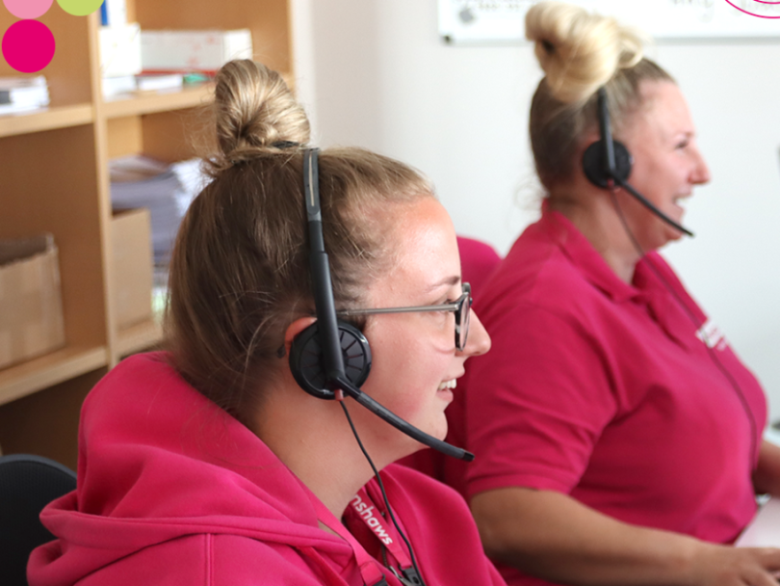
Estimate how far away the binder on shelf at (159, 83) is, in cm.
301.3
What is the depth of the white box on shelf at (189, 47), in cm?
319.9
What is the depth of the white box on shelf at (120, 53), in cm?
312.3
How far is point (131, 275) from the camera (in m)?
2.905
